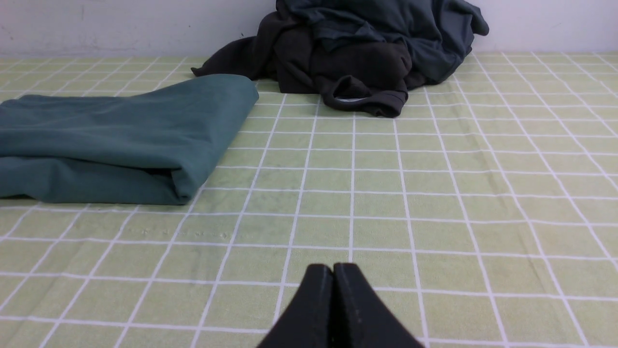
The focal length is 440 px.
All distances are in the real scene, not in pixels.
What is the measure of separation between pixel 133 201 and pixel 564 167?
40.8 centimetres

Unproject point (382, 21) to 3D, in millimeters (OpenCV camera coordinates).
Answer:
(85, -215, 586)

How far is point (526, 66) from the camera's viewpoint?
666 mm

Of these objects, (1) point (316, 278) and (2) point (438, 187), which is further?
(2) point (438, 187)

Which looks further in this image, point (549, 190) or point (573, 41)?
point (573, 41)

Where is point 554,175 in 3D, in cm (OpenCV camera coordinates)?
(22.5, -0.6, 42.0)

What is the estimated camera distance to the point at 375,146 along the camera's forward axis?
470 millimetres

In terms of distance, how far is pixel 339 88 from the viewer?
559 mm

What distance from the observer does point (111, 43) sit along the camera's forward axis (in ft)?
2.431

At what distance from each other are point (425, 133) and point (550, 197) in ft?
0.492

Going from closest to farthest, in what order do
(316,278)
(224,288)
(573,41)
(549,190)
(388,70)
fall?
(316,278)
(224,288)
(549,190)
(388,70)
(573,41)

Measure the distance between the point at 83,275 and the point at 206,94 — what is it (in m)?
0.237

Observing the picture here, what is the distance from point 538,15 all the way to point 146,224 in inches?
26.09

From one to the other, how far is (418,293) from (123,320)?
0.196 m

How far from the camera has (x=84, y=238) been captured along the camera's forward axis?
1.165ft

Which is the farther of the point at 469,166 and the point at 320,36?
the point at 320,36

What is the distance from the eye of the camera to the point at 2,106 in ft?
1.802

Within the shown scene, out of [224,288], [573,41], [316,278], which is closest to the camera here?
[316,278]

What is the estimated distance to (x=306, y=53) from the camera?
59.0cm

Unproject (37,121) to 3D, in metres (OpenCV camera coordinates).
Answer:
(-0.319, -0.069, 0.501)

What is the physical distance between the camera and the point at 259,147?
47.0 centimetres

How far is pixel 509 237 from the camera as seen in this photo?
34.6 centimetres

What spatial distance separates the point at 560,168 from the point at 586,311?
7.14 inches
